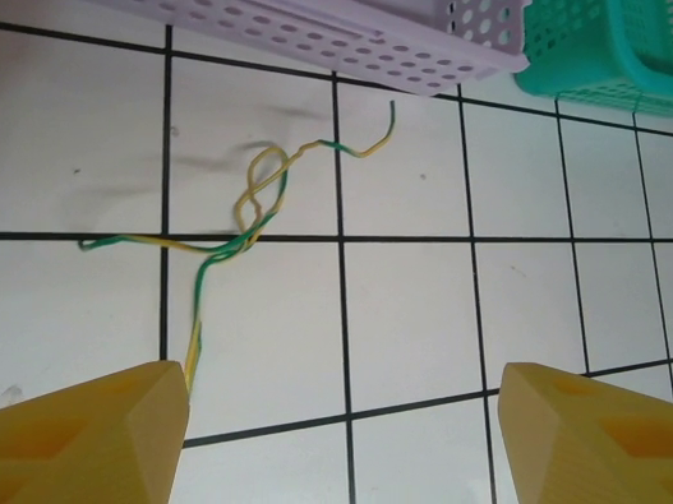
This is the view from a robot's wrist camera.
> To tap the tiles @ [58, 148] on the edge farthest from the gripper, which edge should the gripper aim for, right or left as seen by the camera?
left
> If the camera swivels sideways, in which direction, left or right, is the tiles @ [58, 148] lost before it is ever centred?
right
